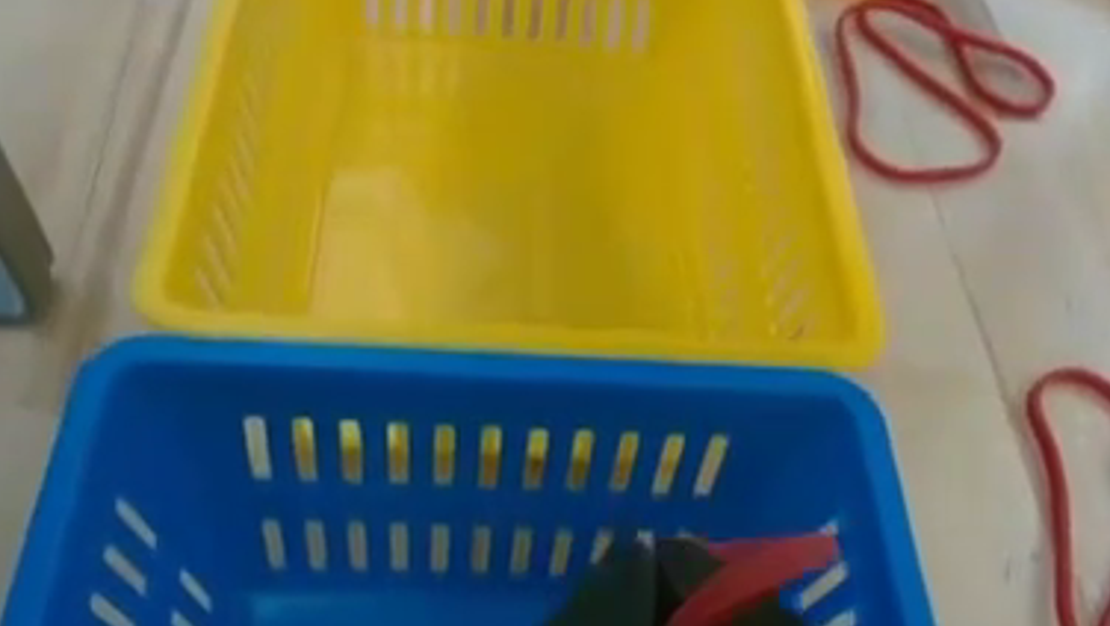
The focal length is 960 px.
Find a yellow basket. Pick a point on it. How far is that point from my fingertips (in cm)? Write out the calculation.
Where the fingertips would meet: at (661, 584), depth ~ 11.0 cm
Yellow basket: at (512, 157), depth ~ 24.2 cm
Ahead = object depth - fingertip depth = 24.2 - 11.0 = 13.2 cm
Right of the fingertips ~ -2.5 cm
Down from the fingertips ~ -8.4 cm
Straight-line distance = sqrt(ahead**2 + right**2 + down**2) = sqrt(13.2**2 + (-2.5)**2 + (-8.4)**2) = 15.8 cm
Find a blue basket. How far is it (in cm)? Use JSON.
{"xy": [326, 512], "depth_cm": 15.7}
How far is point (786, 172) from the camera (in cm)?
18.2
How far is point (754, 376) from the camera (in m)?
0.14
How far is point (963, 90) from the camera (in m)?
0.28
